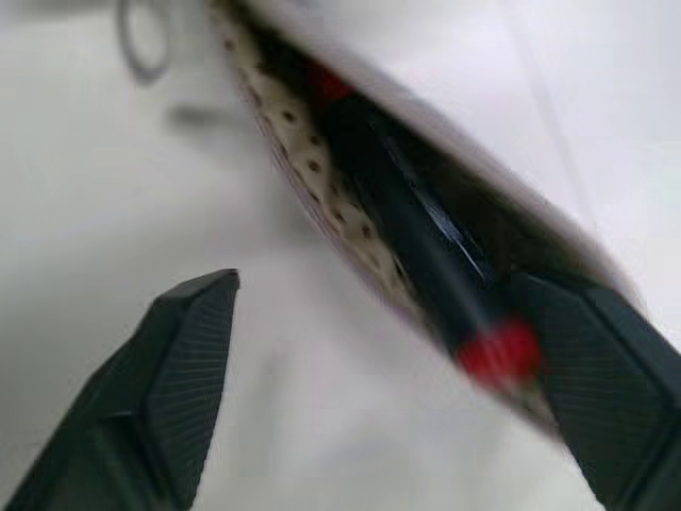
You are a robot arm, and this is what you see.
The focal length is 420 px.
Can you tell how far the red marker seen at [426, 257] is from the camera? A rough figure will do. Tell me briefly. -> It's roughly 103 millimeters from the lens.
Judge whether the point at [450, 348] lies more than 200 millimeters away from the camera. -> no
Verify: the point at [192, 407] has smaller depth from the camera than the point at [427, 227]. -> yes
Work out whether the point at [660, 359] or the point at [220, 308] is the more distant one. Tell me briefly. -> The point at [220, 308] sits farther back.
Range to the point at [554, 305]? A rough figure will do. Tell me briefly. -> Estimated at 81 millimeters.
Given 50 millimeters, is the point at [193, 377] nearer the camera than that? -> no
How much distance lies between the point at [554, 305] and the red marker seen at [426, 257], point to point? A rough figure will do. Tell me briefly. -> Estimated: 31 millimeters.
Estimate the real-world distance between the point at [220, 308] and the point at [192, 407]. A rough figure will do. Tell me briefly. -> ~23 millimeters
